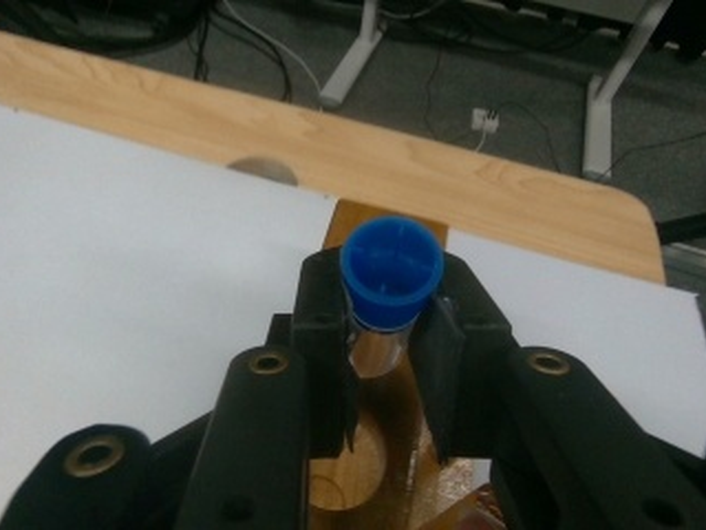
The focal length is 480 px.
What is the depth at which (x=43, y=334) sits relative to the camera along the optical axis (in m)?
0.200

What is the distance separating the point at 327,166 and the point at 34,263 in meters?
0.176

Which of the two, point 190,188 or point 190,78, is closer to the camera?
point 190,188

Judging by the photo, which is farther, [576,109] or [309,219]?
[576,109]

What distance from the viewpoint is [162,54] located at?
145.3cm

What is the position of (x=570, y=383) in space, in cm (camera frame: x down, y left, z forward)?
(1.6, -2.9, 6.6)

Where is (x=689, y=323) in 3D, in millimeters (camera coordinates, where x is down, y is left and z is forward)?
(29, -167, 244)

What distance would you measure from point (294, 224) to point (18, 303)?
0.437 ft

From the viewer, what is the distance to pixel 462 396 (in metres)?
0.077

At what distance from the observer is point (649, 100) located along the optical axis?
1581 millimetres

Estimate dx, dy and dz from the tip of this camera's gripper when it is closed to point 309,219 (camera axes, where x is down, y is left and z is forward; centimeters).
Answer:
(-3.1, 2.7, 14.4)

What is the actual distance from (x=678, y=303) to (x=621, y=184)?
1.222m

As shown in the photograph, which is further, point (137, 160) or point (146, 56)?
point (146, 56)

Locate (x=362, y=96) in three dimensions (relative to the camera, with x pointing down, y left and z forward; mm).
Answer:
(-498, -27, 1414)

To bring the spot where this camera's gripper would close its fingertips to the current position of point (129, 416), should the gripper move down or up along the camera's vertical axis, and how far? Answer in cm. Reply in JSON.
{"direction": "down", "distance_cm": 5.3}

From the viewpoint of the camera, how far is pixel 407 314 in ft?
0.277

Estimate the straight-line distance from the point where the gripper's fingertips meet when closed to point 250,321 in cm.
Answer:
11.7

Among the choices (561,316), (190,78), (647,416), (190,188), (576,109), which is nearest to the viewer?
(647,416)

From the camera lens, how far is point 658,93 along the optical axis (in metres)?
1.612

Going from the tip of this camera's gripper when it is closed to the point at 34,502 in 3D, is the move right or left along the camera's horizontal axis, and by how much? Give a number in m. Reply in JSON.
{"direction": "left", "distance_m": 0.038}

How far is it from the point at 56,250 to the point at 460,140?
124.2 cm

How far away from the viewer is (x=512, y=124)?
1.410 meters

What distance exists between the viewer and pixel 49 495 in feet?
0.164

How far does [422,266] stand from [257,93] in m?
1.423

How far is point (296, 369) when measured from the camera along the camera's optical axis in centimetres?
6.9

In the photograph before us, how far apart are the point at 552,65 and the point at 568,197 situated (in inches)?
60.83

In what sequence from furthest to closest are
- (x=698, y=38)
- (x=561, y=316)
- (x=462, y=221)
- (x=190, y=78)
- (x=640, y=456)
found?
1. (x=698, y=38)
2. (x=190, y=78)
3. (x=462, y=221)
4. (x=561, y=316)
5. (x=640, y=456)
